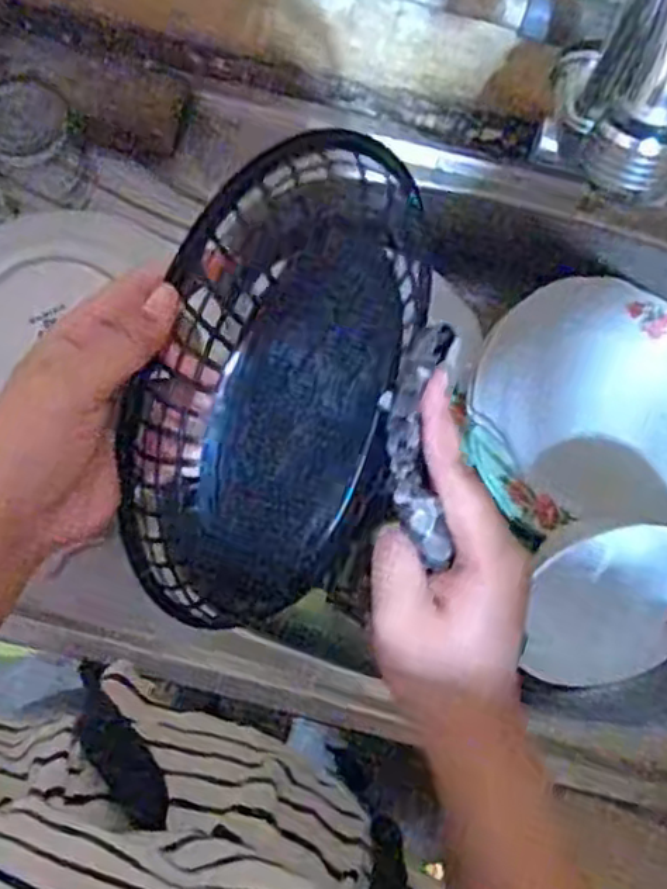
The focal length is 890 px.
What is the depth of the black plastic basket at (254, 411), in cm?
37.5
